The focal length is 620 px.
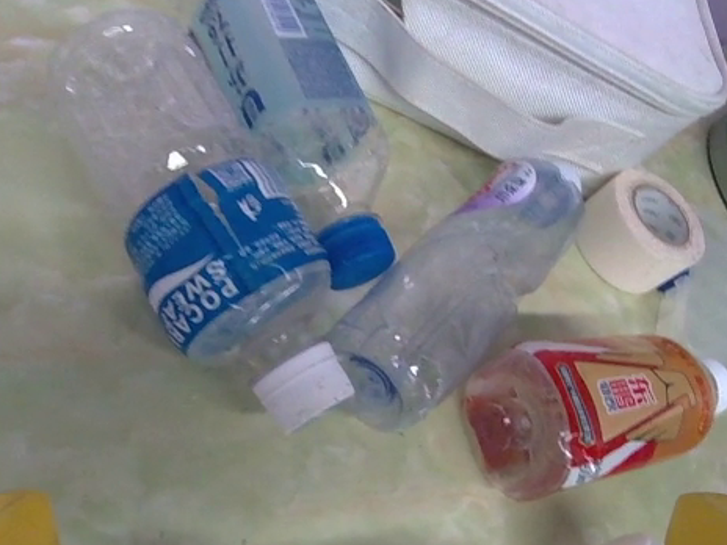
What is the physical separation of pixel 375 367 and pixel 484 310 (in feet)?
0.177

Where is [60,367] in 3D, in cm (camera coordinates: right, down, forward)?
(-10.7, 3.4, 21.4)

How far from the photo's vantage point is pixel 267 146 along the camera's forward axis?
24.3 centimetres

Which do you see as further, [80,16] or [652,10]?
[652,10]

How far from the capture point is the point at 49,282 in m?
0.227

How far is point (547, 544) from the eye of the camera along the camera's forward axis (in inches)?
10.27

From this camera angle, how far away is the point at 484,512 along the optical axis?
0.256m

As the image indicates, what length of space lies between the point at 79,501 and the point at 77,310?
6.9 cm

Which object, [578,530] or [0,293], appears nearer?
[0,293]

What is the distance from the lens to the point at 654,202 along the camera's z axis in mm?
360

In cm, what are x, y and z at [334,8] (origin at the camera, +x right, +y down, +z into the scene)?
(-1.5, -13.1, 30.9)

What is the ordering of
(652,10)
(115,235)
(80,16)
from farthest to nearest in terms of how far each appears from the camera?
(652,10) > (80,16) > (115,235)

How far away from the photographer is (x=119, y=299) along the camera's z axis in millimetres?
235

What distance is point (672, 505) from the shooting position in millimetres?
301

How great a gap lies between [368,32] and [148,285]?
0.588ft

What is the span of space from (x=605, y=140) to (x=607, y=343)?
0.133m

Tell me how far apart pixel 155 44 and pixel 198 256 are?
3.40 inches

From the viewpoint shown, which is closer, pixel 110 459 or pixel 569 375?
pixel 110 459

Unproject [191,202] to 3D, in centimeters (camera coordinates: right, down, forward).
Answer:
(-5.5, -2.2, 19.9)

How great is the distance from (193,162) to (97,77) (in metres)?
0.049

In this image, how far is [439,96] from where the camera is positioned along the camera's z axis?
318 mm

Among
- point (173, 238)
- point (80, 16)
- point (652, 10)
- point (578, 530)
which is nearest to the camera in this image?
point (173, 238)

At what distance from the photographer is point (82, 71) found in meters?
0.216
